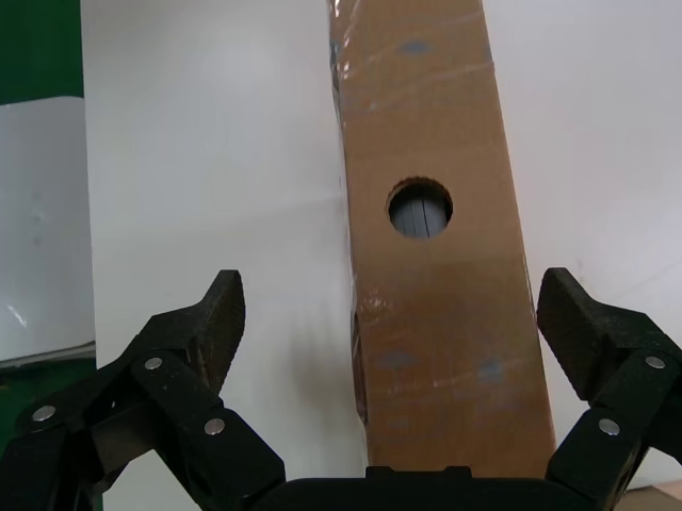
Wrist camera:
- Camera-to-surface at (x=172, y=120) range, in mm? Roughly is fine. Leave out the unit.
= 410
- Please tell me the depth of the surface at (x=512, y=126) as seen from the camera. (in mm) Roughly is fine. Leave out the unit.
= 391
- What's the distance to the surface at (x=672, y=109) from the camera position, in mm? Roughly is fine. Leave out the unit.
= 384
